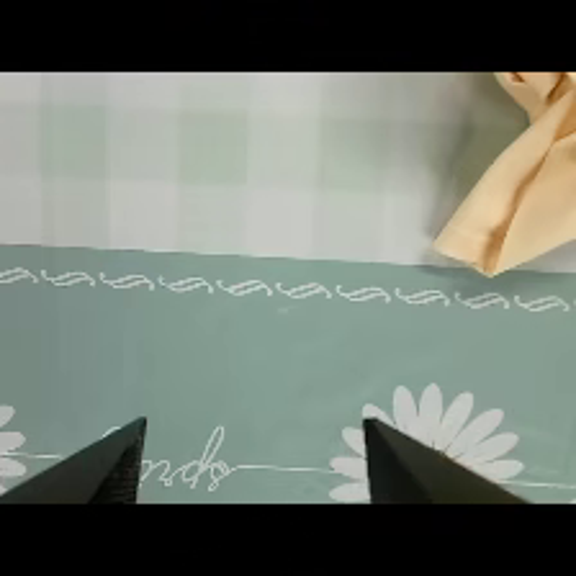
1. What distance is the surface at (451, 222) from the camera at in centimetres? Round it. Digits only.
35
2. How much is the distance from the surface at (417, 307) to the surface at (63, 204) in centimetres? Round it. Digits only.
22
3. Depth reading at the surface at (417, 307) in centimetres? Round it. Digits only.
36
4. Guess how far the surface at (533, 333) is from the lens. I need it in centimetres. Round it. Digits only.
36
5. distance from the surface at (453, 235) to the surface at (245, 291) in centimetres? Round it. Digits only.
13
